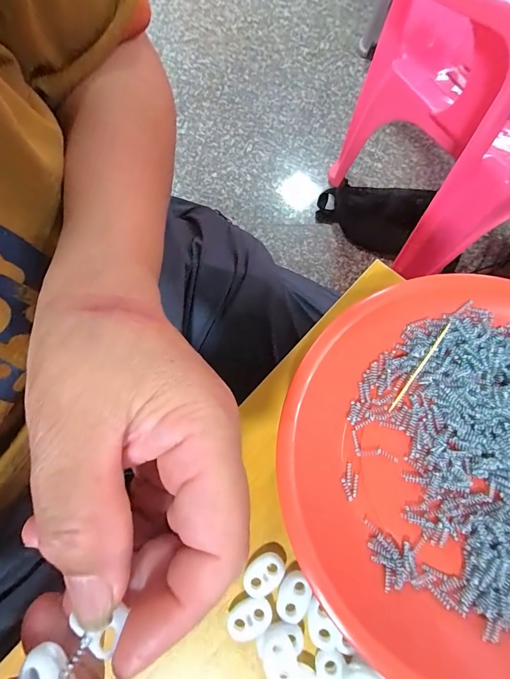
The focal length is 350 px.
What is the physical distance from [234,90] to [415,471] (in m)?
1.115

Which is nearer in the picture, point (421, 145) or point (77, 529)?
point (77, 529)

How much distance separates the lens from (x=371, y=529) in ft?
0.591

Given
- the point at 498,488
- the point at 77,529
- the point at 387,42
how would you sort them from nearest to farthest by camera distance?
the point at 77,529 < the point at 498,488 < the point at 387,42

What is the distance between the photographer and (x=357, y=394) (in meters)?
0.199

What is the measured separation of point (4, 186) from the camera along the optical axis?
146mm

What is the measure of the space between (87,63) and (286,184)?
75.6 cm

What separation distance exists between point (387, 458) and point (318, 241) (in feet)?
2.408

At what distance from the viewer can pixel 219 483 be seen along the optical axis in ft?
0.320

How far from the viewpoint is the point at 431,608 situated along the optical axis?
16.4cm

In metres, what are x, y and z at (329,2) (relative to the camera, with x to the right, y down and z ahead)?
(0.233, -1.052, 1.086)

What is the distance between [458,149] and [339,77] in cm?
65.4

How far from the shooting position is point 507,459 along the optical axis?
0.178 meters

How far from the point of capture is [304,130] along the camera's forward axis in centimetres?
93.2

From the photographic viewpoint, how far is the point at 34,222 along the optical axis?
0.526 ft

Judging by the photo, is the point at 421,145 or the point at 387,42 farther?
the point at 421,145

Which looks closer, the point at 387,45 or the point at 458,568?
the point at 458,568

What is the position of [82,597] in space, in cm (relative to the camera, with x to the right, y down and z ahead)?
(-4.8, 7.2, 9.7)

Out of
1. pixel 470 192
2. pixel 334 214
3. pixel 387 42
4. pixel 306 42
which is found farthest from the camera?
pixel 306 42

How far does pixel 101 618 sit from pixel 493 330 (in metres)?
0.218

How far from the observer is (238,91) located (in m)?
0.978

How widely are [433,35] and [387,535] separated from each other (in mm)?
764

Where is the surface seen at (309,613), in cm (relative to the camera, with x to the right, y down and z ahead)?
(2.6, 13.2, 16.7)
